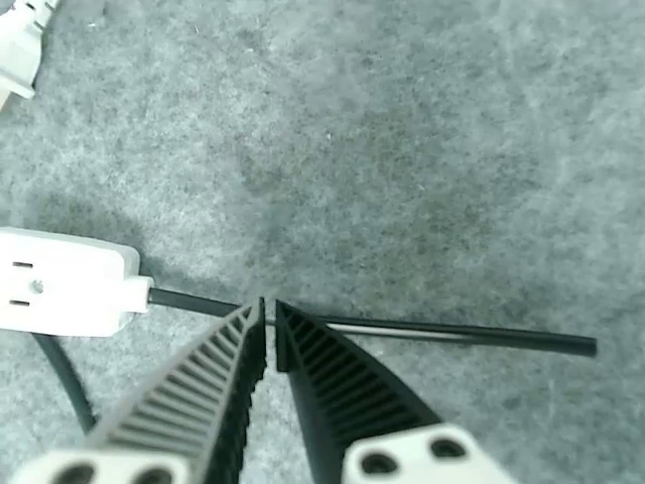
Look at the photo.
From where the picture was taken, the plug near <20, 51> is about fifteen centimetres away.
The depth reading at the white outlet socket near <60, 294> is fourteen centimetres.
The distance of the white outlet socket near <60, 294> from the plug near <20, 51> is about eight centimetres.
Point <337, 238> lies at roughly fourteen centimetres from the camera.
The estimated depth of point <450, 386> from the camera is fourteen centimetres.
